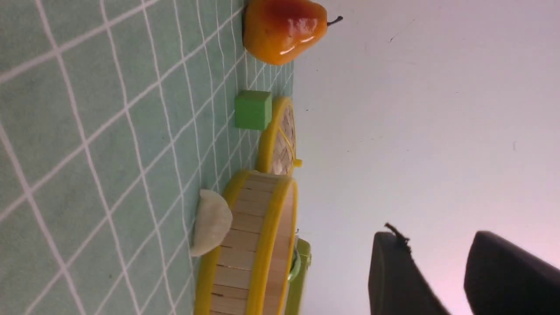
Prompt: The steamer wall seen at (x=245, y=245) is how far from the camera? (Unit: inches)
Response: 16.1

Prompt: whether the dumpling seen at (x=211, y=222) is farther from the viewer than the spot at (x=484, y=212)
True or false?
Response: False.

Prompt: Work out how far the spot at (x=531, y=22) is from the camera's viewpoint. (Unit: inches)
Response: 26.9

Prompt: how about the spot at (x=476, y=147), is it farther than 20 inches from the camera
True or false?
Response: True.

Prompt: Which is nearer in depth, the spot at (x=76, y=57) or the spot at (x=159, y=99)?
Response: spot at (x=76, y=57)

